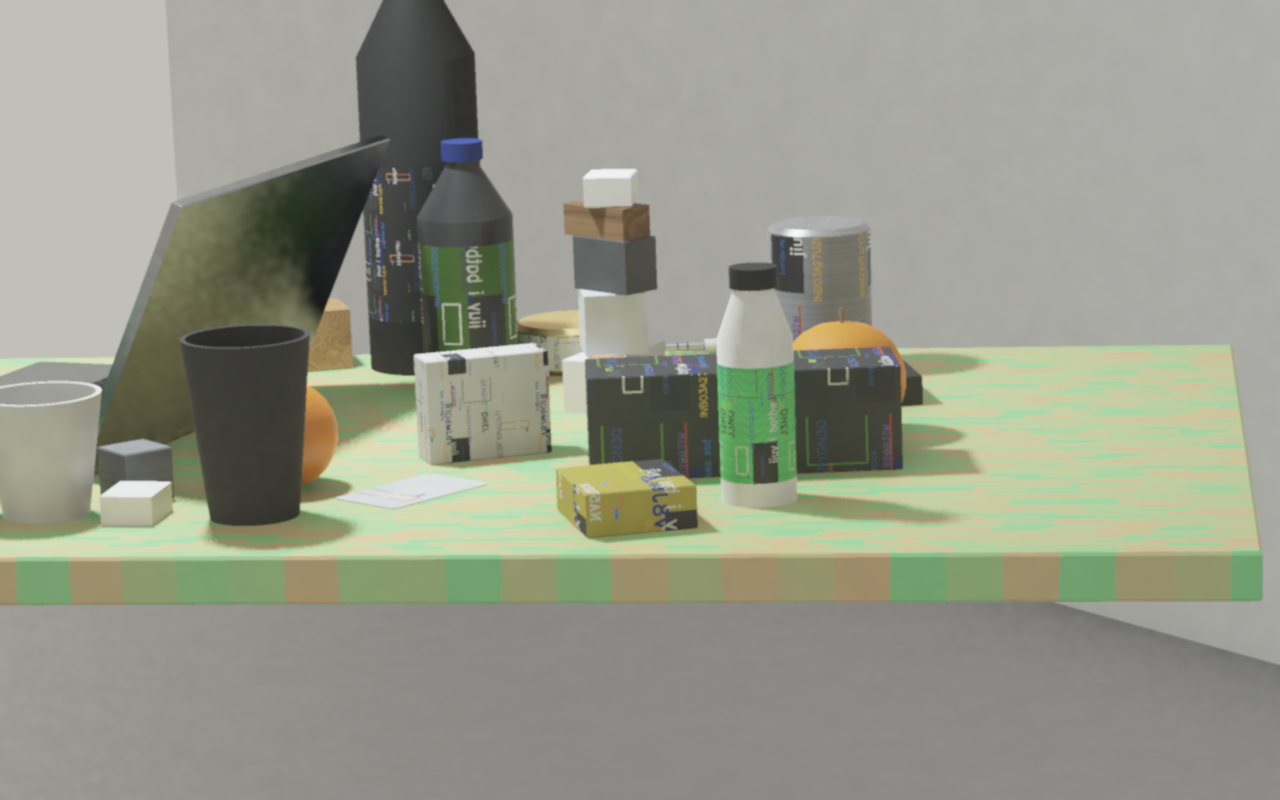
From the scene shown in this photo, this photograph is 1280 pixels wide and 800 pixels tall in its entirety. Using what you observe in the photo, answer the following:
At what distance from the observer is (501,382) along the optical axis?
2579 mm

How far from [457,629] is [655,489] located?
3290 millimetres

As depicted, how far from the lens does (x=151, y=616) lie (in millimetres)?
5761

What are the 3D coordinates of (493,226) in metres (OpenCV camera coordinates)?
(-0.105, -0.124, 2.792)

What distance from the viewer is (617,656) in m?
5.450

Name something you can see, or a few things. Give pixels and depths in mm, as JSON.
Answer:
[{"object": "block", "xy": [612, 323], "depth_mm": 2725}]

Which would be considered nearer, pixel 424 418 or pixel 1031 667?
pixel 424 418

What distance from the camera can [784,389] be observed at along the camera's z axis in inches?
94.93

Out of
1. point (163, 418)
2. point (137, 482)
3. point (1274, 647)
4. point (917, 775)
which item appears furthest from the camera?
point (1274, 647)

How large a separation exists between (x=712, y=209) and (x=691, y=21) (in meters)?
0.300

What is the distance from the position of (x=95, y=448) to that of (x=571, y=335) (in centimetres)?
49.2

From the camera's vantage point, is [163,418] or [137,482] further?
[163,418]

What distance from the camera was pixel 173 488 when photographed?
2.499 m

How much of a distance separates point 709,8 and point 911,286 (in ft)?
2.044

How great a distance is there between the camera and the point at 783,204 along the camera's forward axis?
6058 mm

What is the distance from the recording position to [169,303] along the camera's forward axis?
2.555m

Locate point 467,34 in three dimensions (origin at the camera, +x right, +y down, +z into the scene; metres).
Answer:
(-0.298, -0.631, 6.732)

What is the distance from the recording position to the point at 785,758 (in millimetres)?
4939
